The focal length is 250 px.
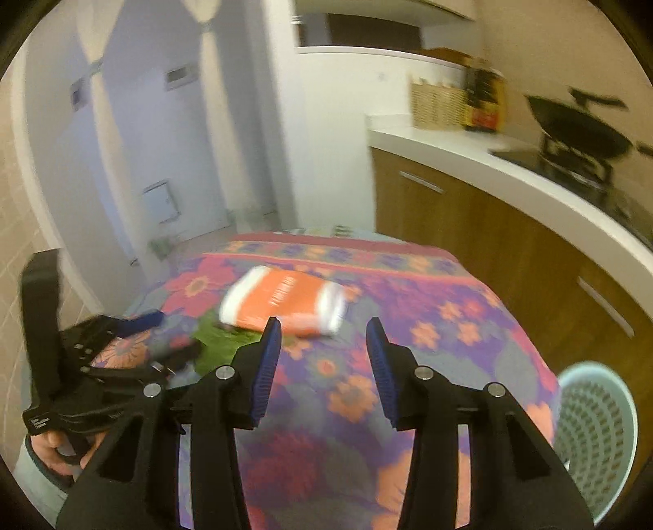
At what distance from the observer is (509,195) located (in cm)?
31.9

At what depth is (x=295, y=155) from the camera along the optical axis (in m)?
0.60

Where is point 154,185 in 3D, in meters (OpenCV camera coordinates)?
(-1.389, -0.645, 1.618)

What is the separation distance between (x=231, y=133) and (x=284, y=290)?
0.76 m

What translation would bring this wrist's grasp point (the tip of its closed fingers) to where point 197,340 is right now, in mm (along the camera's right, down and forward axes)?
(-104, 24, 48)

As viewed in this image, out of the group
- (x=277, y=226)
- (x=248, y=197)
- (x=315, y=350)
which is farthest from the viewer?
(x=277, y=226)

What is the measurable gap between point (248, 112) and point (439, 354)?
3.038 feet

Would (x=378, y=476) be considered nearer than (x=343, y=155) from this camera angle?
Yes

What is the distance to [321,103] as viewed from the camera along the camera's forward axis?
0.54 m

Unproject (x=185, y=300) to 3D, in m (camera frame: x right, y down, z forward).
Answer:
(-0.208, 0.052, 0.329)

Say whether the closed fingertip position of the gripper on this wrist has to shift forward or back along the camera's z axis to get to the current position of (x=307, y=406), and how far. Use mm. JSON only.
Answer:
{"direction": "forward", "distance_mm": 67}

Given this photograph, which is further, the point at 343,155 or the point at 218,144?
the point at 218,144

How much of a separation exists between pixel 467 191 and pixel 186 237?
2146mm

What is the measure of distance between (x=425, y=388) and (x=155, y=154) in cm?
217.8

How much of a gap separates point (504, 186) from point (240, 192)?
34.17 inches

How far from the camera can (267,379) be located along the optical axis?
0.291 feet

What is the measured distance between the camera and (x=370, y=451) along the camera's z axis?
0.16 meters

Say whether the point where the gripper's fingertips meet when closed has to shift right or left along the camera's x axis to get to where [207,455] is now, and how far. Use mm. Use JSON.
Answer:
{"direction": "left", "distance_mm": 30}

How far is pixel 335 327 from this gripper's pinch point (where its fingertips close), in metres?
0.13

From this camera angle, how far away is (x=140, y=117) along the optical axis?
127.5cm

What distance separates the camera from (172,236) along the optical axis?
1.90 m

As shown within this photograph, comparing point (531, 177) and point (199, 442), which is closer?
point (199, 442)

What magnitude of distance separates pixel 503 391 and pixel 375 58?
76.4 cm

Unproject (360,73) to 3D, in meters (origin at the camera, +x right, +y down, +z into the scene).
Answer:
(0.095, -0.515, 0.528)

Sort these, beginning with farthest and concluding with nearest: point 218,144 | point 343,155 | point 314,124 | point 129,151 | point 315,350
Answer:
point 129,151, point 218,144, point 343,155, point 314,124, point 315,350

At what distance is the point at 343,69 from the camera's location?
1.661ft

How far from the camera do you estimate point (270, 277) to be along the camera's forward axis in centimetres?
28.8
